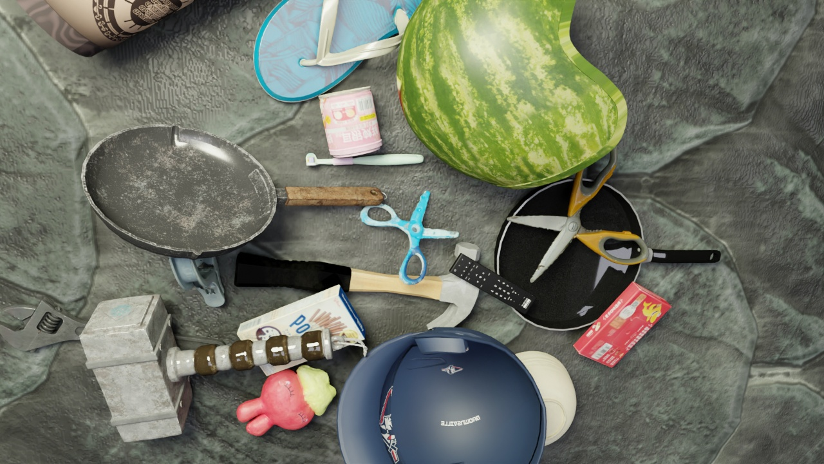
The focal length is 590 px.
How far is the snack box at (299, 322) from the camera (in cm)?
78.4
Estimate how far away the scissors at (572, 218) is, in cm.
82.3
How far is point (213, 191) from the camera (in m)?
0.68
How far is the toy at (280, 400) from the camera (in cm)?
81.8
